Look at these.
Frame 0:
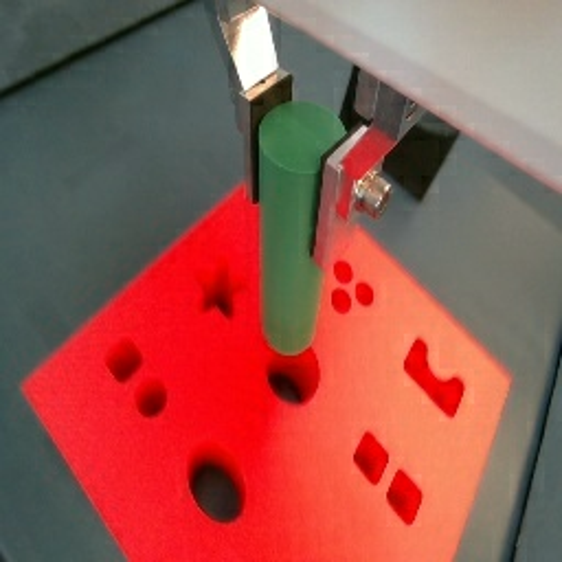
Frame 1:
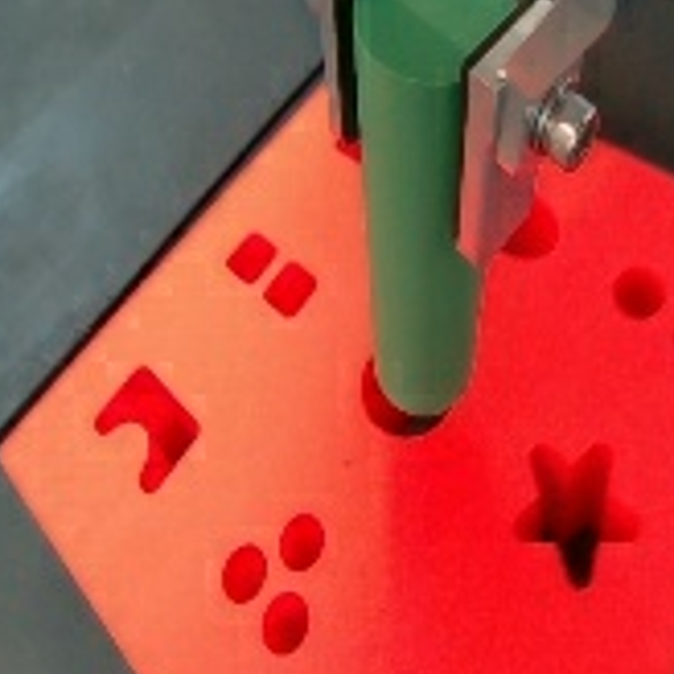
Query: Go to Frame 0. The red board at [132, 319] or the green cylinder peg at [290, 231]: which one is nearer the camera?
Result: It's the green cylinder peg.
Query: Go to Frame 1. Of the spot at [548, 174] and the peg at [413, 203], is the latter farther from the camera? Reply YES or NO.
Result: NO
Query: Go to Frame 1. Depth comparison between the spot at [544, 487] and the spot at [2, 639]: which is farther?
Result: The spot at [2, 639] sits farther back.
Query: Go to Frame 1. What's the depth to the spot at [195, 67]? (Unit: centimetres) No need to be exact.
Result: Somewhere near 38 cm.
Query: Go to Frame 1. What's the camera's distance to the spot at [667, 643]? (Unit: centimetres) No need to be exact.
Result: 17 cm.
